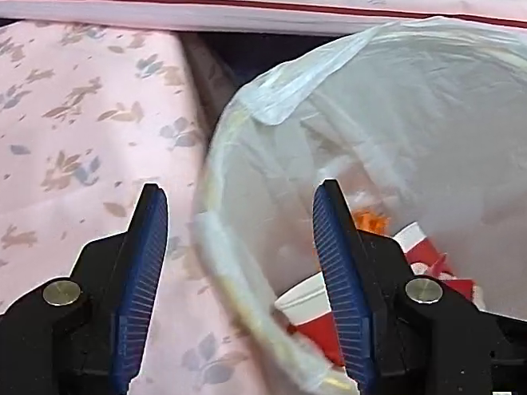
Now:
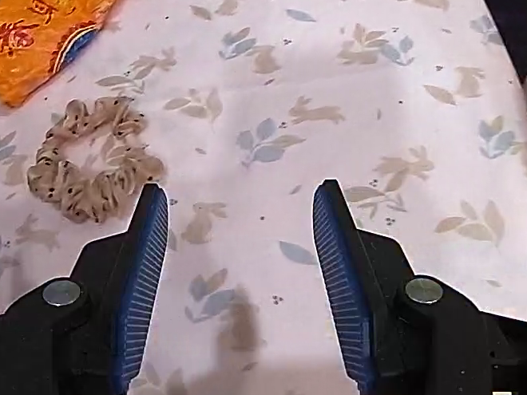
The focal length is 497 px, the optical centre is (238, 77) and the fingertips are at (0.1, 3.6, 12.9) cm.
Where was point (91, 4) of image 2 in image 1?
out of view
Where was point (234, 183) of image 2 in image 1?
out of view
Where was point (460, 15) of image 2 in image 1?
[152, 123]
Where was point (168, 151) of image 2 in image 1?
out of view
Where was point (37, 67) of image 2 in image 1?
out of view
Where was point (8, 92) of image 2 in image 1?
out of view
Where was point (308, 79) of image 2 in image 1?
[17, 208]
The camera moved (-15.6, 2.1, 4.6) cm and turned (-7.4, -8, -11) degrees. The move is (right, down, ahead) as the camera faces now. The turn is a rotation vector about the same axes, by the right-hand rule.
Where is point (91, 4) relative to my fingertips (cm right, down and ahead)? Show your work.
Match in image 1: out of view, so can't triangulate
Depth by eye ≈ 33.4 cm
Right of the camera ≈ -10.3 cm
Down from the camera ≈ -5.1 cm
Offset = (right, down, depth) - fingertips = (-10.3, -5.1, 33.4) - (0.1, 3.6, 12.9) = (-10.4, -8.7, 20.5) cm
Between the fingers? no
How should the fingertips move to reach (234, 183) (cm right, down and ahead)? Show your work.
Match in image 1: out of view, so can't triangulate
Depth by eye ≈ 24.8 cm
Right of the camera = (x - centre x) × depth / focal length = (234 - 238) × 24.8 / 497 = -0.2 cm
Down from the camera = (y - centre y) × depth / focal length = (183 - 77) × 24.8 / 497 = 5.3 cm
Offset = (right, down, depth) - fingertips = (-0.2, 5.3, 24.8) - (0.1, 3.6, 12.9) = (-0.3, 1.7, 11.9) cm
Between the fingers? no
